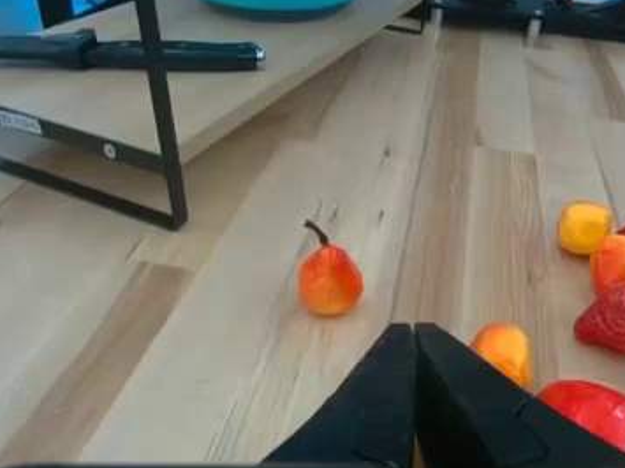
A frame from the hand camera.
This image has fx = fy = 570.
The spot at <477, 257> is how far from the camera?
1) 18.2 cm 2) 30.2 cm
2
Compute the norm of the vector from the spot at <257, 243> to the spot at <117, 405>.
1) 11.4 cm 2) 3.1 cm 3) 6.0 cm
1
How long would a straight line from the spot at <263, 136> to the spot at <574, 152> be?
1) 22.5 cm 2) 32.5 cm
1
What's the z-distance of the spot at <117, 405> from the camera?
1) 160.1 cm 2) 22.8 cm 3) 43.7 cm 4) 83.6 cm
2
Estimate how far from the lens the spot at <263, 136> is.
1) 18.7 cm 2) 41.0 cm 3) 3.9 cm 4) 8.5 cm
2
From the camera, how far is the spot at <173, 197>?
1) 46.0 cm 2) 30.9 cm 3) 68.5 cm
2
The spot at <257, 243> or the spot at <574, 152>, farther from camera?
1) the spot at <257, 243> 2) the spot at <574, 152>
2
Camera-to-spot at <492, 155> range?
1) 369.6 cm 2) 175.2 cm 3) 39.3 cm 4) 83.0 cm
3
